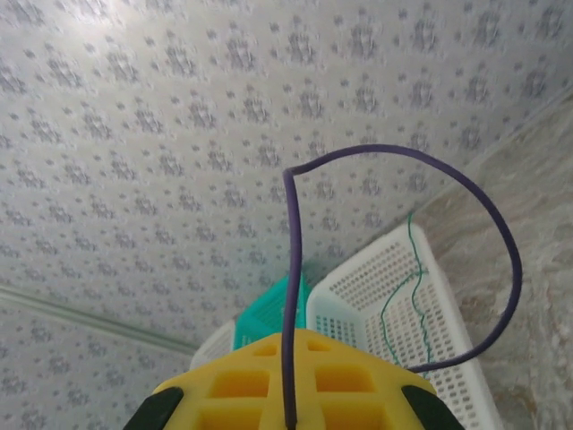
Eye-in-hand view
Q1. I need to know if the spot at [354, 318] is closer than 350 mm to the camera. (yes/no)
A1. no

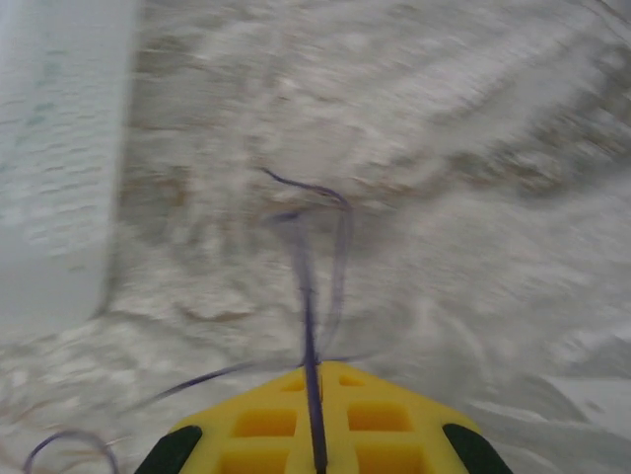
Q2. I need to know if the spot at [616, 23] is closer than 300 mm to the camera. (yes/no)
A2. yes

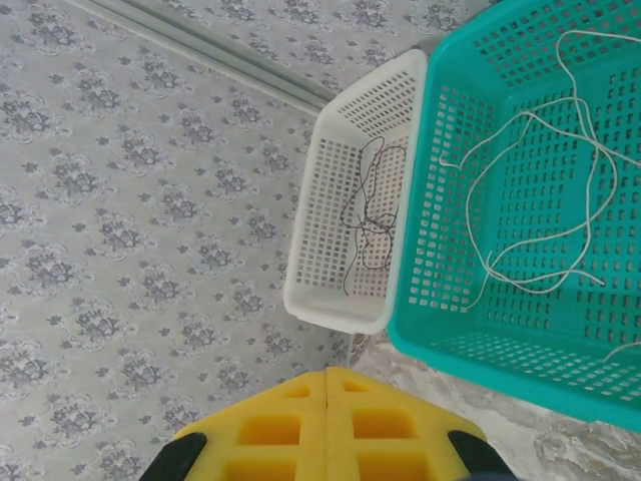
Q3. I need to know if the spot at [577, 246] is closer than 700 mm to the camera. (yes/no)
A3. yes

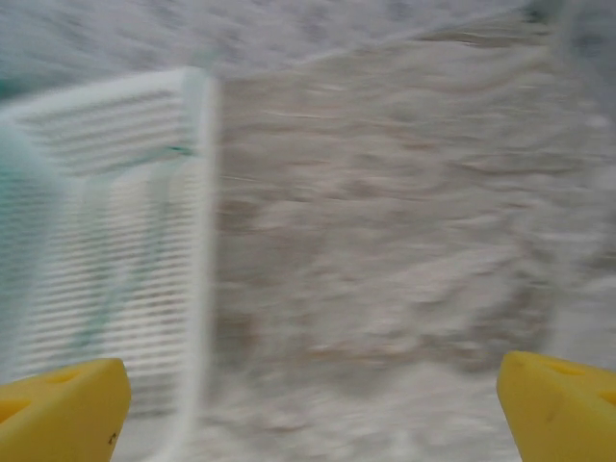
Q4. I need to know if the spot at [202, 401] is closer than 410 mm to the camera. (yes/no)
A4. yes

